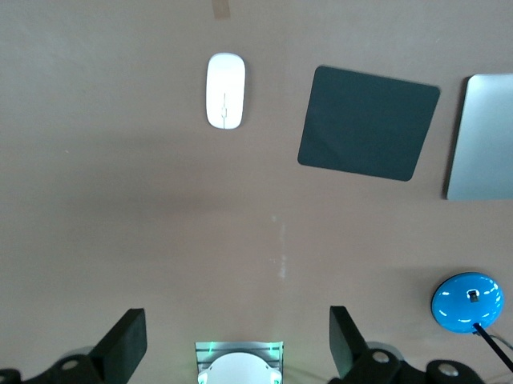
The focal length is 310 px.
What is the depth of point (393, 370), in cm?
9.7
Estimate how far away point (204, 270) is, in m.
0.616
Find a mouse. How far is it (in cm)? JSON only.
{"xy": [225, 90], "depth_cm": 48.1}
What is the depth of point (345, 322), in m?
0.130
